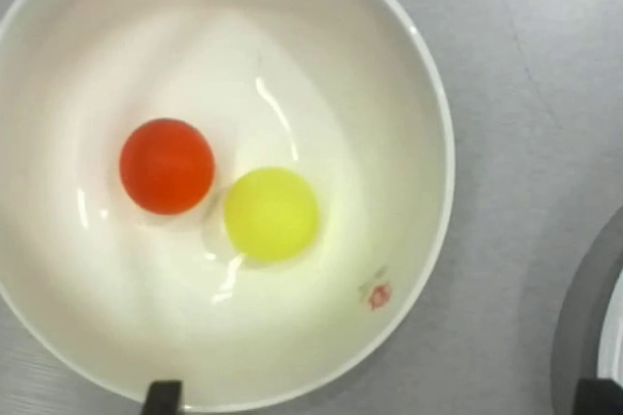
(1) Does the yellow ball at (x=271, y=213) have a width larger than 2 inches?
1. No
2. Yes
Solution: 1
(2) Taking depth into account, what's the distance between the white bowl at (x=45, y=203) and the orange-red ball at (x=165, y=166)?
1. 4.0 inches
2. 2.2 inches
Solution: 2
